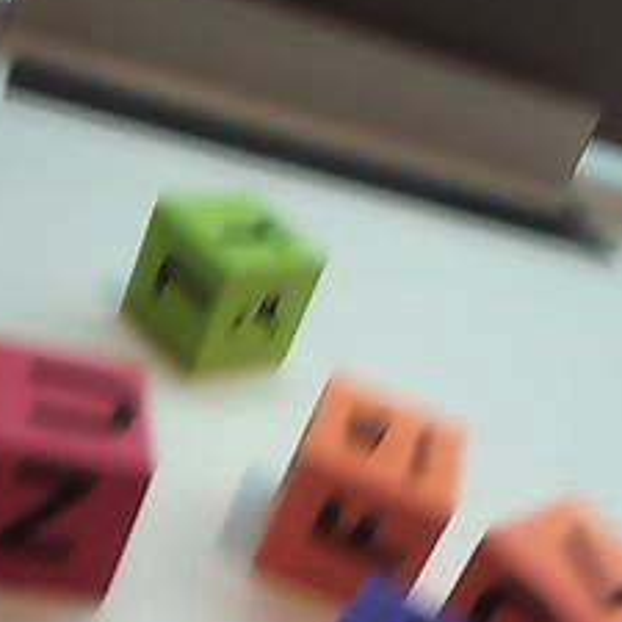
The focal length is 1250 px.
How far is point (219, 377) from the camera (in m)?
0.496
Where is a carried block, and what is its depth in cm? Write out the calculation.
Location: (45, 468)
Edges: (24, 584), (64, 353)
Size in pixels = sqrt((64 - 24)^2 + (584 - 353)^2) = 234 px
True size: about 6.8 cm
Distance = focal length * true size / size in pixels = 1250 * 6.8 / 234 = 36.3 cm
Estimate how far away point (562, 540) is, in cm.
39.6
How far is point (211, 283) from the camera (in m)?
0.468
